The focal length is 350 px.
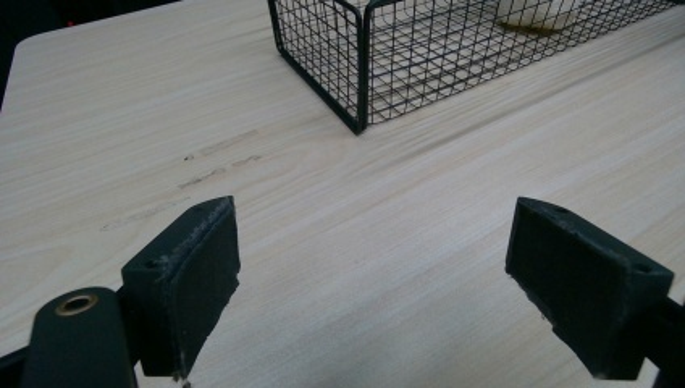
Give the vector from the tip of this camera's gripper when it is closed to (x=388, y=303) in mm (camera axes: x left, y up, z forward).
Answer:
(-11, -43, 46)

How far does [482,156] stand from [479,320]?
0.11m

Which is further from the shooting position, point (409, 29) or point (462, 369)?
point (409, 29)

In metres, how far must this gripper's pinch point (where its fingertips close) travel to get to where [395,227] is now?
0.08

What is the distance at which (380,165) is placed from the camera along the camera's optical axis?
0.22 metres

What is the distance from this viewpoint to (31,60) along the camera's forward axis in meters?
0.36

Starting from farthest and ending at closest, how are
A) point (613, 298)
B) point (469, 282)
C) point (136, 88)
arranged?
point (136, 88) → point (469, 282) → point (613, 298)

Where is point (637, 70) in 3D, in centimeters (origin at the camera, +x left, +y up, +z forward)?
(-22.8, 9.5, 26.7)

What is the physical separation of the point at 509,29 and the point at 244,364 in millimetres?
349

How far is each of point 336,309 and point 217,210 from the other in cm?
9.0

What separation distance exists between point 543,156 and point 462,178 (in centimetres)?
5.5

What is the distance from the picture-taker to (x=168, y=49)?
0.35 metres

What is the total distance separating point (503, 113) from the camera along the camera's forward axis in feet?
0.80

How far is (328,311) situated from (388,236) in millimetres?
50

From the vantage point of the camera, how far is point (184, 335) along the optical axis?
2.75 inches

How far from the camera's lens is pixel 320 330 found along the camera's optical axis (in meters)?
0.15

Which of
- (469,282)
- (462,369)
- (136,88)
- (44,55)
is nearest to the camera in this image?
(462,369)

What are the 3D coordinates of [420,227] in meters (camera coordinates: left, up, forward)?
(-0.042, -0.018, 0.185)

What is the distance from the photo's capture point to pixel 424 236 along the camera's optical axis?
181mm

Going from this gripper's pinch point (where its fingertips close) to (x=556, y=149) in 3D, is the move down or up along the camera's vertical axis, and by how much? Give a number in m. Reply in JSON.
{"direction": "up", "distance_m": 0.034}

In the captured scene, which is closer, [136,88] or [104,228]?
[104,228]

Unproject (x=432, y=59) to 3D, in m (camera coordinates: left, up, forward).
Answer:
(-0.071, 0.105, 0.272)

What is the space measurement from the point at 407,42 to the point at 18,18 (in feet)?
4.38

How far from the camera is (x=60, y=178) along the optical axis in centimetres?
23.3

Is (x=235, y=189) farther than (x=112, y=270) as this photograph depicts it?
Yes

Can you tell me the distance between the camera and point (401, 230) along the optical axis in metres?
0.18

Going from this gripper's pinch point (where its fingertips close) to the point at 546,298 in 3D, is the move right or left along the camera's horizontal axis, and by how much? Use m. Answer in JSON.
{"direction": "right", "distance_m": 0.041}
